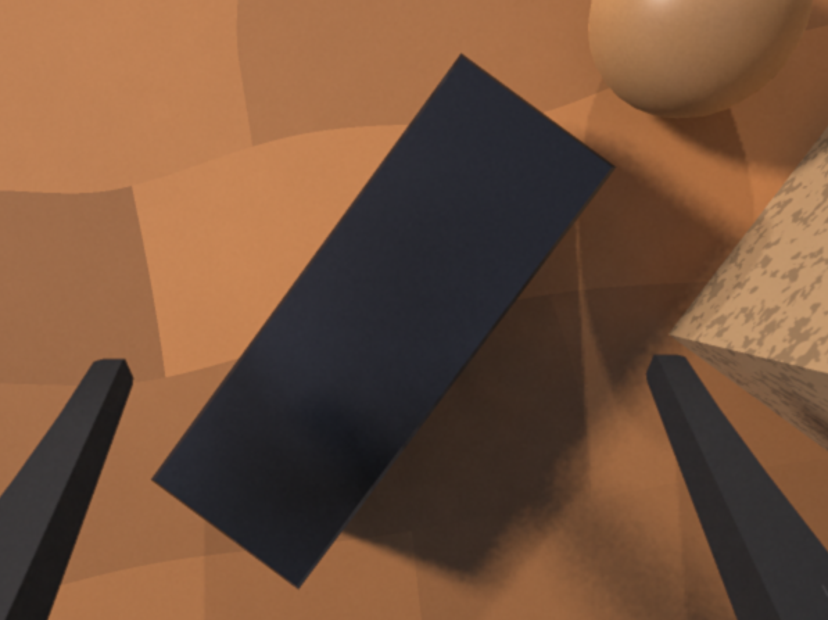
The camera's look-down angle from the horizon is 86°.
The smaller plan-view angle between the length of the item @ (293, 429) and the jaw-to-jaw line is 53°.
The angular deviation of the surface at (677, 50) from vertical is 40°.
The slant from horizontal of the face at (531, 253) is 0°.
